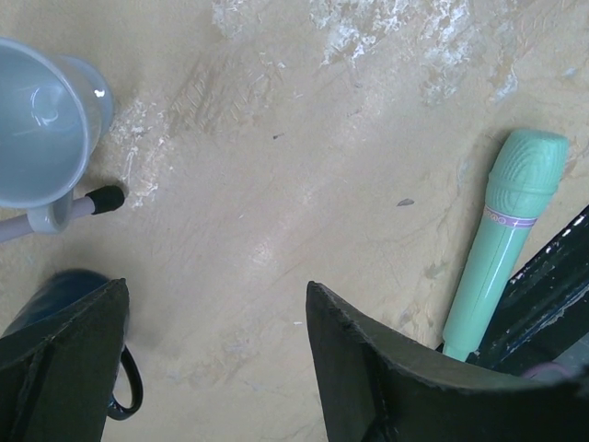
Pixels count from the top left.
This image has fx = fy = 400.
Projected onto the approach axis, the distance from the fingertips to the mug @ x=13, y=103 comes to 14 centimetres.
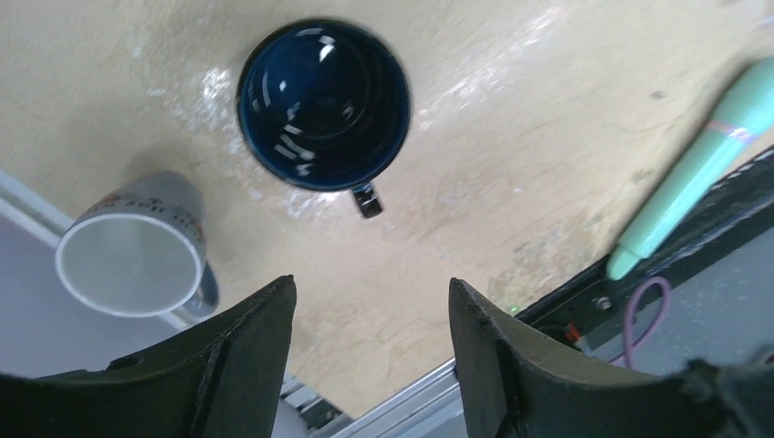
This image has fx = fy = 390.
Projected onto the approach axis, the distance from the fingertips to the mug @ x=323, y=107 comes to 16 centimetres.
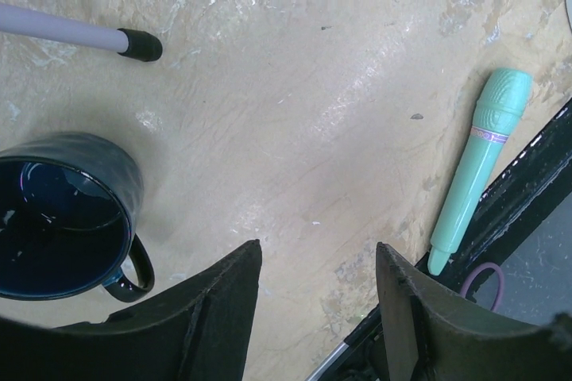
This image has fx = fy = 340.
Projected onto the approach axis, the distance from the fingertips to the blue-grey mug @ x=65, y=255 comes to 4 centimetres.
